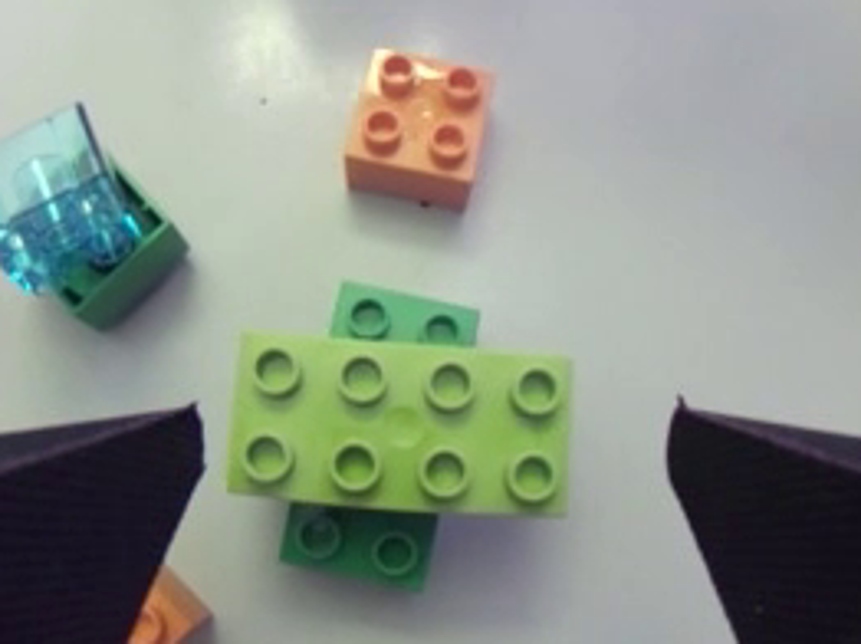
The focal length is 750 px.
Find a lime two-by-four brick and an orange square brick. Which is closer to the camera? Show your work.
Lime two-by-four brick: pixel (395, 422), depth: about 13.2 cm
Orange square brick: pixel (418, 126), depth: about 17.6 cm
Comparison: 13.2 < 17.6
Closer: lime two-by-four brick
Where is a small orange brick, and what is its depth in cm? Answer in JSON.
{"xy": [165, 635], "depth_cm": 13.5}
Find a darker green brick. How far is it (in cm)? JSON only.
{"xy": [386, 543], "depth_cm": 14.6}
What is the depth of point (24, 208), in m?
0.129
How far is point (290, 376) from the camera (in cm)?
13.4
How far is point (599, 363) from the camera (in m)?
0.179
